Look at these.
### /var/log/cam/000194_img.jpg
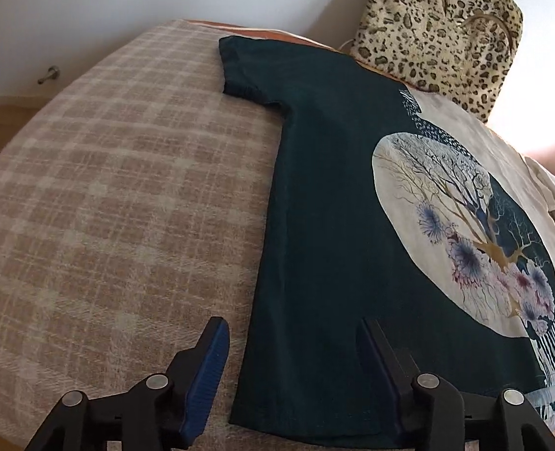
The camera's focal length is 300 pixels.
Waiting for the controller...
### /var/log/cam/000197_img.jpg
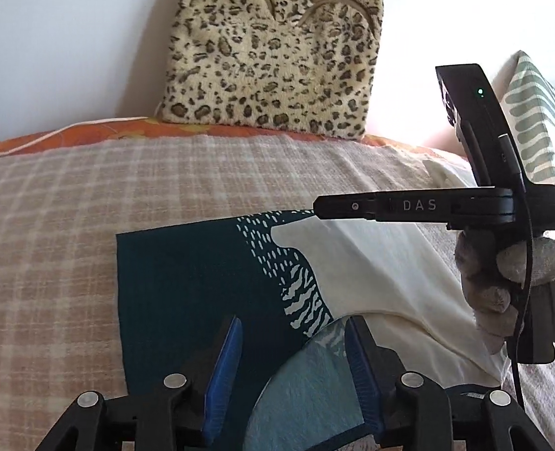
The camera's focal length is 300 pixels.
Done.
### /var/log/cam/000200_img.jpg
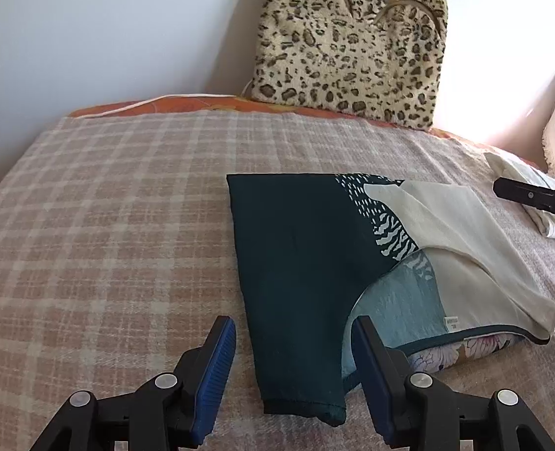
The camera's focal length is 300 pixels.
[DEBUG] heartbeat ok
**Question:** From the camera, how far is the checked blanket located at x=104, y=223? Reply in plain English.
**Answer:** Roughly 237 mm from the viewpoint.

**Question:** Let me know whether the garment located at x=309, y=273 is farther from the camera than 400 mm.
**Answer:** no

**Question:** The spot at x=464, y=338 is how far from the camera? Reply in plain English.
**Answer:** 165 mm, roughly.

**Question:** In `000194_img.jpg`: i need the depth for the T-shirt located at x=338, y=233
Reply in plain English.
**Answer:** It's roughly 196 mm from the lens.

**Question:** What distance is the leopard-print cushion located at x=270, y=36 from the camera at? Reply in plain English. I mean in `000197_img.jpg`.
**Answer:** Its depth is about 427 mm.

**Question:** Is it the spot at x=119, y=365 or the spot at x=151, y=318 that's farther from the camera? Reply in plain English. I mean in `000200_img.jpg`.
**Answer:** The spot at x=151, y=318 is more distant.

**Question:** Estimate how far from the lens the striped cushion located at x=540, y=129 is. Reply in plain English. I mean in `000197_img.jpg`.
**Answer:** 597 mm.

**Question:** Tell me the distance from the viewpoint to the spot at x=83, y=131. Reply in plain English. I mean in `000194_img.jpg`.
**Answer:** Roughly 209 mm from the viewpoint.

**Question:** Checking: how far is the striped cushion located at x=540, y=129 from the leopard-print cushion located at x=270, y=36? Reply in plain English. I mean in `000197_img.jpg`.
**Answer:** ~790 mm

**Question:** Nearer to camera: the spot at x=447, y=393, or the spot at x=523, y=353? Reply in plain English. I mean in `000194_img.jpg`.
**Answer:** The spot at x=447, y=393 is closer.

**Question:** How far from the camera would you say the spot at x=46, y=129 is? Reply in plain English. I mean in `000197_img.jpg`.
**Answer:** It's about 453 mm away.

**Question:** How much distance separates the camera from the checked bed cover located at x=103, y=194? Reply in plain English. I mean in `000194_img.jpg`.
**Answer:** Looks like 175 mm.

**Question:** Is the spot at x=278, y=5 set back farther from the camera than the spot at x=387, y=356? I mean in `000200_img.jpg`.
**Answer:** yes

